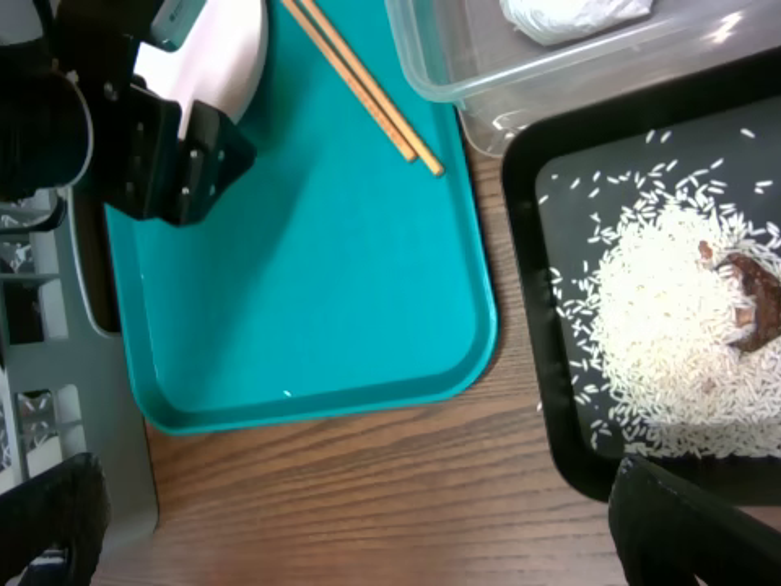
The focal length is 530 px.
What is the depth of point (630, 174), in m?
0.272
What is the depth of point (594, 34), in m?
0.271
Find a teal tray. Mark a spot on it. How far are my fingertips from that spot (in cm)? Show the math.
Where the fingertips would meet: pixel (355, 485), depth ≈ 9.5 cm
Teal tray: pixel (308, 303), depth ≈ 36.8 cm
Ahead = object depth - fingertip depth = 36.8 - 9.5 = 27.3 cm
Right of the fingertips ≈ -3.3 cm
Down from the fingertips ≈ -2.6 cm
Total distance = √(ahead² + right² + down²) = √(27.3² + (-3.3)² + (-2.6)²) = 27.6 cm
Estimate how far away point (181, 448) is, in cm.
43.2
